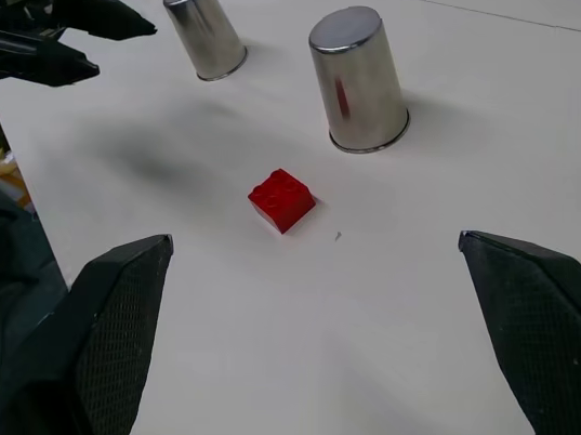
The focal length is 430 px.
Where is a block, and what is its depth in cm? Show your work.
Location: (280, 198)
Opposite edges: (265, 181), (300, 218)
Size in pixels = √((300 - 265)² + (218 - 181)²) = 51 px
Actual size ≈ 3.3 cm
Distance = focal length · actual size / size in pixels = 430 · 3.3 / 51 = 27.8 cm
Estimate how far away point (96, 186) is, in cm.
37.9
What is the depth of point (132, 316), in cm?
7.6
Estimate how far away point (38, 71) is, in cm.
23.0
